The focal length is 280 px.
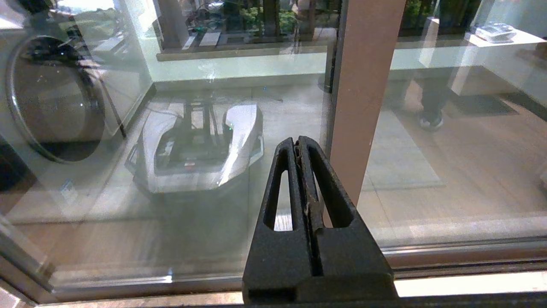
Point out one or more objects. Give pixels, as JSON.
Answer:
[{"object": "floor track", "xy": [470, 257]}, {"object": "brown stile", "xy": [367, 85]}, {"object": "glass", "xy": [192, 128]}]

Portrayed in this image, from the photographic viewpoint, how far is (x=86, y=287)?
0.95 meters

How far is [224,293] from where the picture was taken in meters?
0.92

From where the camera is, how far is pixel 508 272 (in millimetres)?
964

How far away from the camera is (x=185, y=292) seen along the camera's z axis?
0.94 meters

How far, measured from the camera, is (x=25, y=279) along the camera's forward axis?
86.0 centimetres
